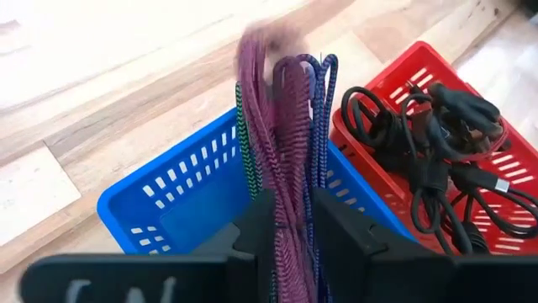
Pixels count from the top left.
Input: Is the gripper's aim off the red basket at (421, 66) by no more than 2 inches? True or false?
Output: False
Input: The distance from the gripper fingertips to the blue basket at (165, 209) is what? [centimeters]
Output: About 9.9 centimeters
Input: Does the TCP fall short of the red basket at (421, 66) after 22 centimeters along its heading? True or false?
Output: False
